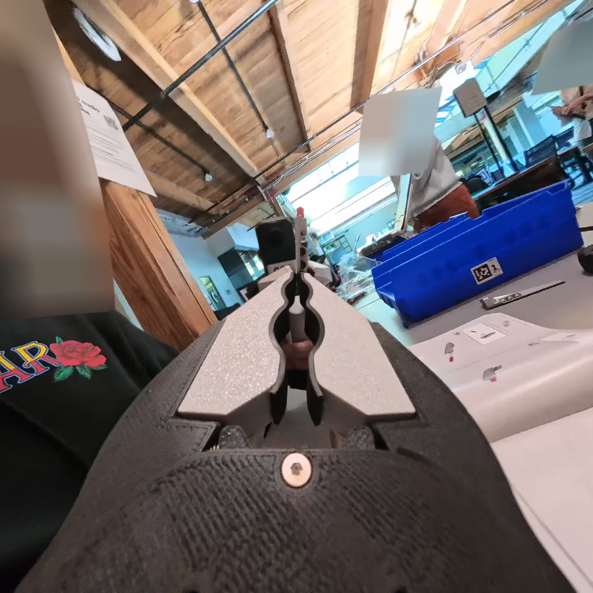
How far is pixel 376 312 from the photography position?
62.9 cm

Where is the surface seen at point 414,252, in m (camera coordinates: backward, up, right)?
(-0.594, 0.106, 0.282)

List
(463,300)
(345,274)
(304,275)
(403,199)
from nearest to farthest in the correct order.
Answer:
(304,275), (463,300), (345,274), (403,199)

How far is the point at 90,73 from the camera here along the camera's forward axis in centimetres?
216.9

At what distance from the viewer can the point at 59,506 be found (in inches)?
7.73

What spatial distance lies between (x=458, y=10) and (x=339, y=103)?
185.9cm

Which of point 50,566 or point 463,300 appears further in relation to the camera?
point 463,300

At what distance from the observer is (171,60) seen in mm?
2448

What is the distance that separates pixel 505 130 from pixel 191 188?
5958mm

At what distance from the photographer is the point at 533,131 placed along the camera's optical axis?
174.76 inches

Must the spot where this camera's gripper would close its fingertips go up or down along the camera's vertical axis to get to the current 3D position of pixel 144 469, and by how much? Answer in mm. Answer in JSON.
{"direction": "down", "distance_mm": 51}

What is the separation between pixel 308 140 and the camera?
14.209 ft

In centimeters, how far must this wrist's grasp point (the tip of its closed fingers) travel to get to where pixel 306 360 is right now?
13.5

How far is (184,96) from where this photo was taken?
8.501ft

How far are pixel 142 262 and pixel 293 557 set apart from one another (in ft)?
3.051

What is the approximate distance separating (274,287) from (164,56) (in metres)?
3.467

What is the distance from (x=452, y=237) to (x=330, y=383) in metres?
0.638

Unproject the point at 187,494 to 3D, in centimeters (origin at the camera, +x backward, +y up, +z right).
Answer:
(-4.6, -3.7, -2.0)

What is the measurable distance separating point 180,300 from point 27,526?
2.274 feet

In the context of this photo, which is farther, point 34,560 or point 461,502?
point 34,560

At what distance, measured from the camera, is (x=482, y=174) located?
348.7 cm

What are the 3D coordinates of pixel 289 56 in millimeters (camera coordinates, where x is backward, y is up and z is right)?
(-2737, 2645, -73)

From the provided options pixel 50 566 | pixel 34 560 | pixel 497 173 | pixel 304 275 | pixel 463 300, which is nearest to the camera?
pixel 50 566

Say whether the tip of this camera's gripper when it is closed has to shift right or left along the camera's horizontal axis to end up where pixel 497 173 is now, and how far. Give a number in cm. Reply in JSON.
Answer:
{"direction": "right", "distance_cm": 277.7}

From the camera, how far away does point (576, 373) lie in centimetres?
16.2

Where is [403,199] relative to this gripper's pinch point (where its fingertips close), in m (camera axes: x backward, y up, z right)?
(-1.135, 0.485, 0.552)
